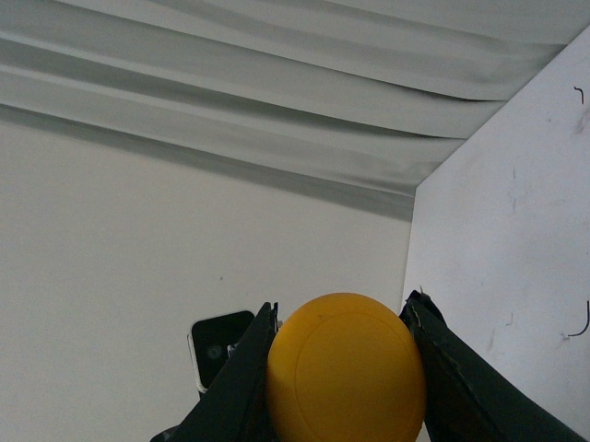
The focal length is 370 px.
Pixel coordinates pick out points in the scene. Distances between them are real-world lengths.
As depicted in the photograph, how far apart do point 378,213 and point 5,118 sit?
928 mm

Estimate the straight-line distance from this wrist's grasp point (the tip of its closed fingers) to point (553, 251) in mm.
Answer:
432

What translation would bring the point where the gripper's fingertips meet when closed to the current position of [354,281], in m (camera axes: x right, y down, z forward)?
(0.130, 0.109, 0.766)

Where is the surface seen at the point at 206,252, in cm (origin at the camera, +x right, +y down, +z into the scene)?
(-20.9, 6.3, 85.0)

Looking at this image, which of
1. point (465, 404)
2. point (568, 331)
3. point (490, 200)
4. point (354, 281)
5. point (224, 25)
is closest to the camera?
point (465, 404)

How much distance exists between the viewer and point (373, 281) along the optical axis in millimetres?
870

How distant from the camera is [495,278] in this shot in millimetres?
521

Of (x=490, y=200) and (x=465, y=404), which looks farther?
(x=490, y=200)

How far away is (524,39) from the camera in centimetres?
45.3

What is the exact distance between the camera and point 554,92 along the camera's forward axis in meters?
0.474

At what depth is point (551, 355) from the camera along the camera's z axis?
0.389 metres

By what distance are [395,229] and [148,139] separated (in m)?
0.641

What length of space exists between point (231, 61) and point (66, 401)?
76.7cm

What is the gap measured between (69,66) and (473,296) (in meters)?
0.769

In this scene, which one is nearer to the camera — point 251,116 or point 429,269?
point 251,116

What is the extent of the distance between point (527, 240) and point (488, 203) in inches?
4.87

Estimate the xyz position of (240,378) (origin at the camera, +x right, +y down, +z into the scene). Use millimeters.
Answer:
(-12, 32, 76)

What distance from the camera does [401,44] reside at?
1.591 feet

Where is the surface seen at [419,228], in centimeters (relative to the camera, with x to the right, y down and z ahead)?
(28.2, 0.8, 83.6)

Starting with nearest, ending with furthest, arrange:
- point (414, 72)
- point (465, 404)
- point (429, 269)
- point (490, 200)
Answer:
1. point (465, 404)
2. point (414, 72)
3. point (490, 200)
4. point (429, 269)

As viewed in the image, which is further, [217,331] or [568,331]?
[568,331]

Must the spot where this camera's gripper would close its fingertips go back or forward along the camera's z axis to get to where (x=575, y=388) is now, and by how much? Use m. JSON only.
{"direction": "forward", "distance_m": 0.251}

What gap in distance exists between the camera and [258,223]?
87.5 cm

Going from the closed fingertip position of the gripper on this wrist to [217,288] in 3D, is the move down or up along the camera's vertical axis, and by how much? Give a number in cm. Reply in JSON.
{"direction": "down", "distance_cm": 12.2}

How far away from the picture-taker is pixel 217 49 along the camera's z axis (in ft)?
1.751

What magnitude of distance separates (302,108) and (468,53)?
0.884 feet

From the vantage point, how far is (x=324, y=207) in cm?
89.7
